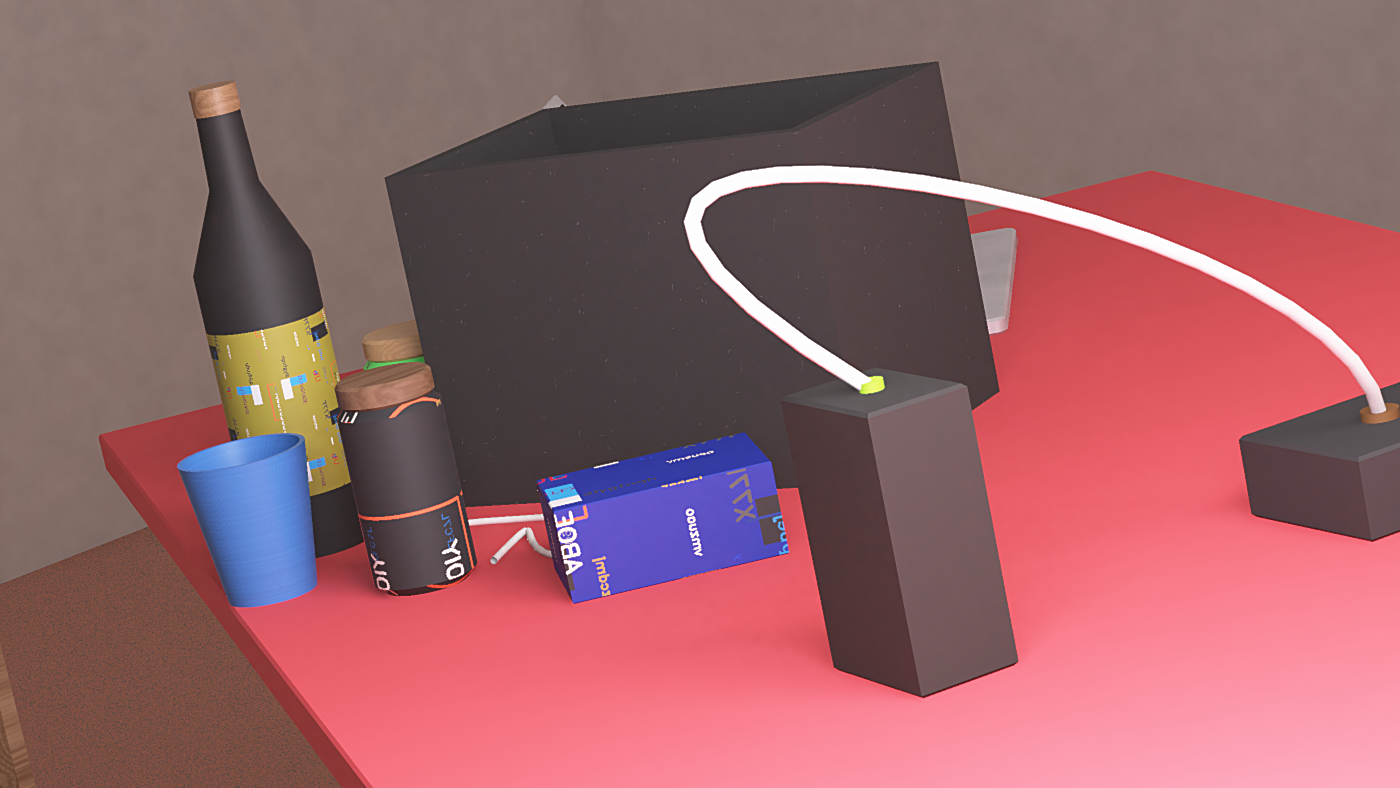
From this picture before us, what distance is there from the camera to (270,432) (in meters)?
2.379

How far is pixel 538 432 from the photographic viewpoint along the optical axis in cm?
240.7

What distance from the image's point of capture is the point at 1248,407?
230.0 cm

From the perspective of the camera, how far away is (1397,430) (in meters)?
1.999

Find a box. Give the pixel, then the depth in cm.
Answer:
(662, 517), 216.4 cm

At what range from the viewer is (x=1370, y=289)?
2.546 meters

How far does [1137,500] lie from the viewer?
2.143m

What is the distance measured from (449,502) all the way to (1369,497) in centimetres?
57.1

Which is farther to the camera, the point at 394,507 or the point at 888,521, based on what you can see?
the point at 394,507

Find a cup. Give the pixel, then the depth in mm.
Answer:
[255,516], 2285 mm

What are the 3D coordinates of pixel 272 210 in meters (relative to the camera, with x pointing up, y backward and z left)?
(0.115, -2.376, 0.267)

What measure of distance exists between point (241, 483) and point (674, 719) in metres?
0.462

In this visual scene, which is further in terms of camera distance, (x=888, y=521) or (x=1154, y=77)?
(x=1154, y=77)

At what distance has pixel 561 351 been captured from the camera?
238.1 centimetres

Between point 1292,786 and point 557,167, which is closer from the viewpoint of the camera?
point 1292,786

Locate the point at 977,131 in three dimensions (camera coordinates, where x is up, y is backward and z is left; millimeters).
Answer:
(445, -6439, -470)

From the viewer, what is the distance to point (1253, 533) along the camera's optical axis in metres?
2.032

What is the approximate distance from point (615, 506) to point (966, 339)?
36.5 cm

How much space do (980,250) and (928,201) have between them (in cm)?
48.9
